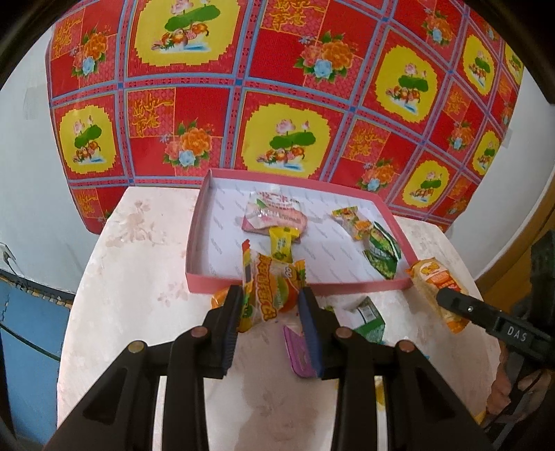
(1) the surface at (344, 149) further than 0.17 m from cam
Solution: Yes.
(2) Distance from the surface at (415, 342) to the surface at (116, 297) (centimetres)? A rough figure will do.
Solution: Approximately 33 cm.
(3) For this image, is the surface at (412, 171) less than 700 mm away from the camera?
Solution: Yes.
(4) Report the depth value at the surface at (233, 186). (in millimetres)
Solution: Approximately 298 mm.
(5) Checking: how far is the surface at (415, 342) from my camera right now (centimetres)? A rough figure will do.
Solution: Approximately 19 cm.
